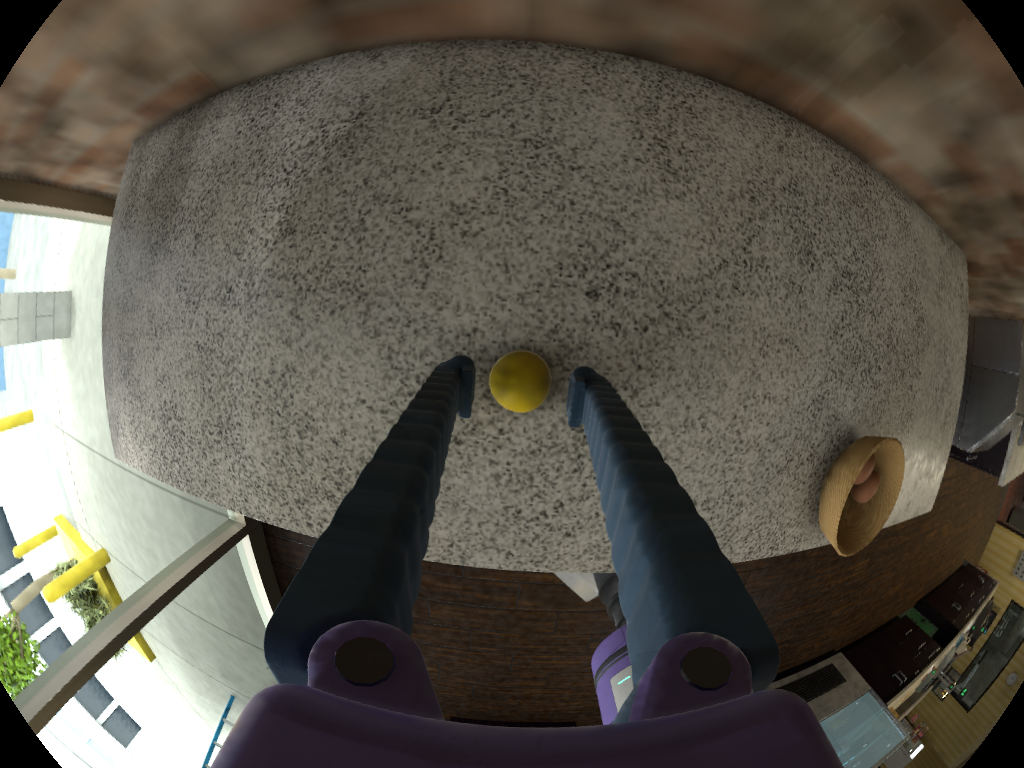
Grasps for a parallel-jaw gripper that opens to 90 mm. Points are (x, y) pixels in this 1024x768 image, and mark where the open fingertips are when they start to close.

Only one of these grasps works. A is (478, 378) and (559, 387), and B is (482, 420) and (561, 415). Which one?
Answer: A

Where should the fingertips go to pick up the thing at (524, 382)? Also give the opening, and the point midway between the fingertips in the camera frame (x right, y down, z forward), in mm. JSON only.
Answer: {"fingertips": [[479, 382], [560, 377]], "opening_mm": 76, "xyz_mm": [7, -3, 331]}

